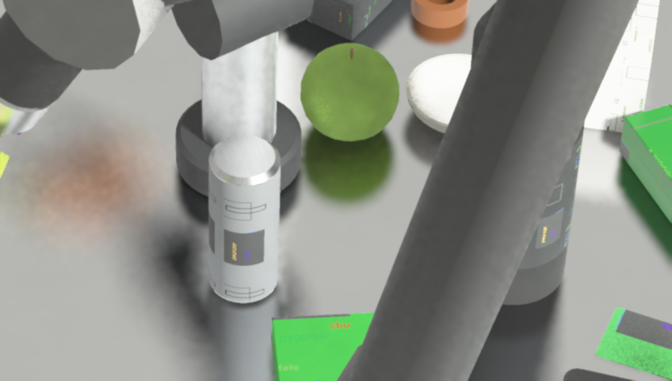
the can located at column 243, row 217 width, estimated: 0.05 meters
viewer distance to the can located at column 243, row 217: 1.93 meters
